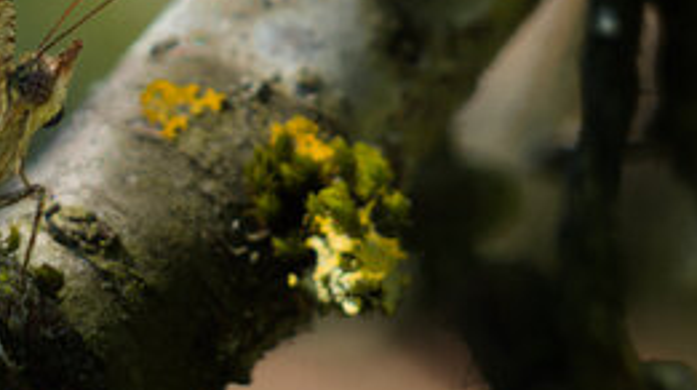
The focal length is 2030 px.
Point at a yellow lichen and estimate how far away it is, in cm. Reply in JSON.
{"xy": [332, 217], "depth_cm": 11.3}
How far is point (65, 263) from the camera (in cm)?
10.9
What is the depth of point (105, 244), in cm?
11.0
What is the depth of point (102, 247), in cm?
11.0
